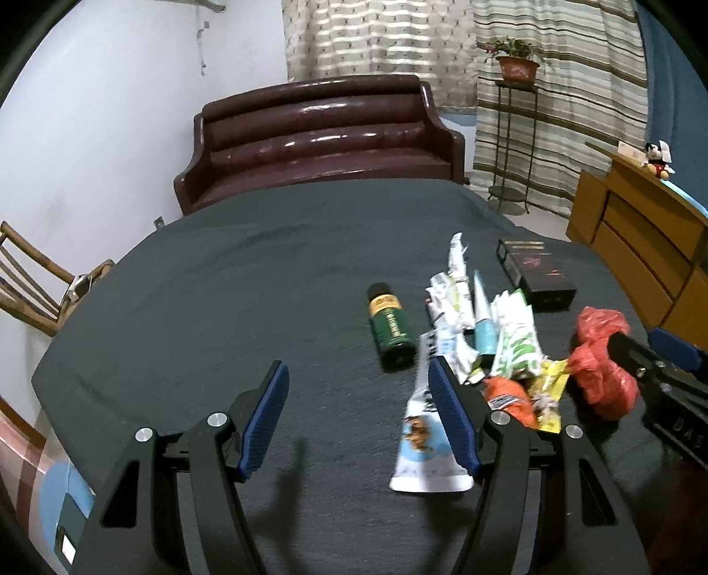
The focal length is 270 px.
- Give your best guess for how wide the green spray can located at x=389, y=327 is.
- 2.6 cm
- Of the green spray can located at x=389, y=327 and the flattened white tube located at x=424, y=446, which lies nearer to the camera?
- The flattened white tube
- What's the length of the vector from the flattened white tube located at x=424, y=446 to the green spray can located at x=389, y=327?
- 8.0 cm
